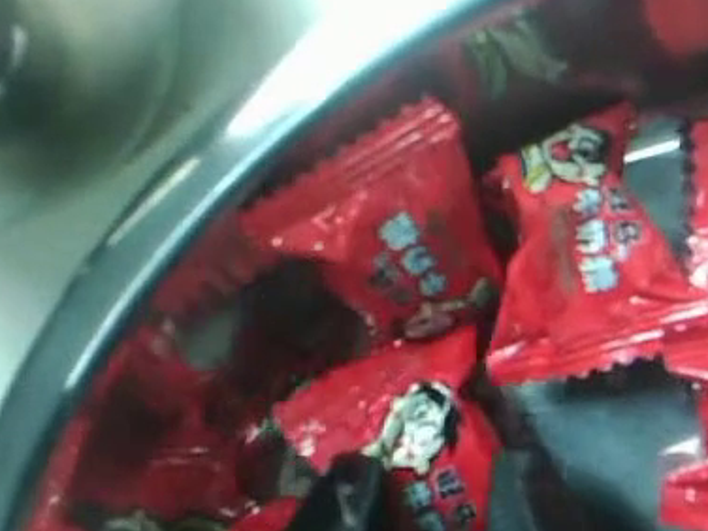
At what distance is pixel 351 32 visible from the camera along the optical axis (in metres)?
0.11

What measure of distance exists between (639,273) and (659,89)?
26 mm

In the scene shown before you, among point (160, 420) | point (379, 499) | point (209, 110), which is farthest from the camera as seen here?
point (209, 110)

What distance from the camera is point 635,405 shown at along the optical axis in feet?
0.42

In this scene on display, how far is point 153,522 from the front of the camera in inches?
5.29

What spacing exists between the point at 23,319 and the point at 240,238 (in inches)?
2.36

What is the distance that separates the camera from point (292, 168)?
0.11 meters

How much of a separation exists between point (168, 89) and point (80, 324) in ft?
0.16

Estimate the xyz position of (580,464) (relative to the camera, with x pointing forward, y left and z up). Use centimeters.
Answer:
(13.0, -3.2, -2.8)

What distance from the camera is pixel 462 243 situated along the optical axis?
119 mm

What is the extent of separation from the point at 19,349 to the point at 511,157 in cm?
8.8

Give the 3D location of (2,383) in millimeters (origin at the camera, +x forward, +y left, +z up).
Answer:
(160, 57, -19)

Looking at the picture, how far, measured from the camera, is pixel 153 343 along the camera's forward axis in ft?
0.39

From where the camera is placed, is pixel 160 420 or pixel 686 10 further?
pixel 160 420

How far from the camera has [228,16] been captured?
15.0 centimetres

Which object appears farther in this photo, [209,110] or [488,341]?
[209,110]

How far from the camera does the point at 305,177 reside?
0.11 meters

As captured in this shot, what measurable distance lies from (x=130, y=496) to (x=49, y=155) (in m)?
0.05

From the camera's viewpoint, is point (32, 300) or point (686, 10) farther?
point (32, 300)

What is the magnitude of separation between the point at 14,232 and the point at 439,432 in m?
0.09

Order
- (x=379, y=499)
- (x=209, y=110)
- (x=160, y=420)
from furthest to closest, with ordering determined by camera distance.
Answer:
(x=209, y=110) → (x=160, y=420) → (x=379, y=499)

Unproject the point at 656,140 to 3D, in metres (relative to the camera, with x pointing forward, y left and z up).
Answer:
(0.127, -0.042, 0.018)

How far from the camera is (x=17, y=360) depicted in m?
0.16
